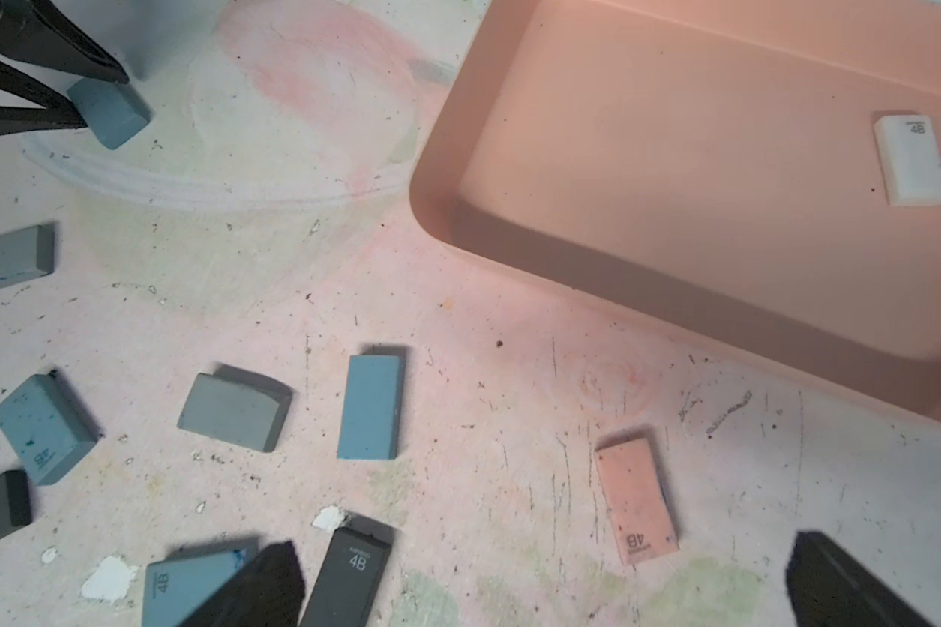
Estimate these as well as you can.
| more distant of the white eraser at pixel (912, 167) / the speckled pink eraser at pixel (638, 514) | the white eraser |
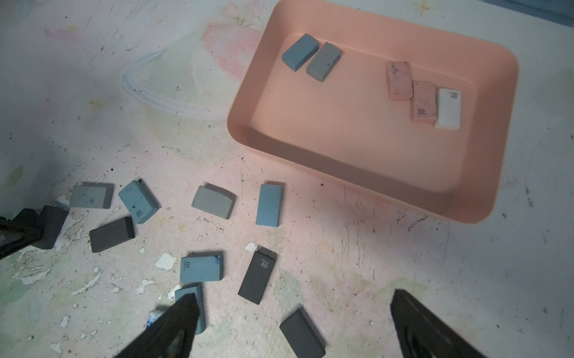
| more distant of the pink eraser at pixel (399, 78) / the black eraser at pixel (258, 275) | the pink eraser |
